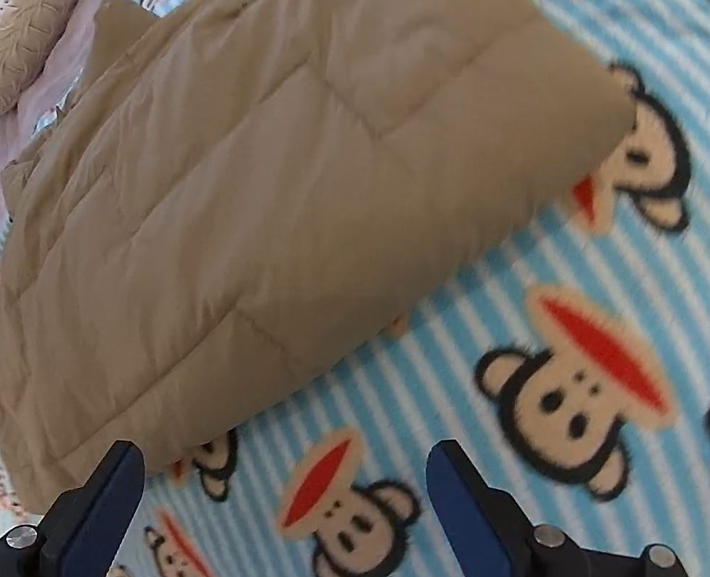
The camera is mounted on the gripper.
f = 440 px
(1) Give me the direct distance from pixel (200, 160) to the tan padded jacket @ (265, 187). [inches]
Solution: Approximately 1.7 inches
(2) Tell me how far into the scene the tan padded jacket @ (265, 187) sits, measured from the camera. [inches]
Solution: Approximately 6.5 inches
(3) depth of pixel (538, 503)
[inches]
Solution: Approximately 6.4 inches
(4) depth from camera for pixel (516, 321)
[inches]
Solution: Approximately 7.1 inches
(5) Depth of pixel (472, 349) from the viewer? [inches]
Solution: Approximately 7.4 inches
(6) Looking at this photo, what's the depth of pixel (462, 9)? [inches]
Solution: Approximately 5.8 inches
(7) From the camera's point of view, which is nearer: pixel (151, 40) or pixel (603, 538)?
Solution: Pixel (603, 538)
